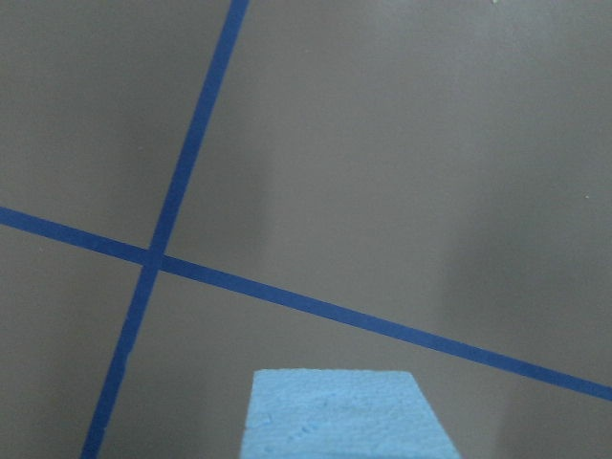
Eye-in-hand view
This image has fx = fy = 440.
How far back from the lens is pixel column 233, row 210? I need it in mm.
280 millimetres
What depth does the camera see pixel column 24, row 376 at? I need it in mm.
270 millimetres
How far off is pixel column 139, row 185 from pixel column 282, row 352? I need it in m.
0.139 metres
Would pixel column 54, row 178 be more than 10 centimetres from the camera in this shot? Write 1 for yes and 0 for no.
1
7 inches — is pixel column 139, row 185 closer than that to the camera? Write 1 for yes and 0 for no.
0
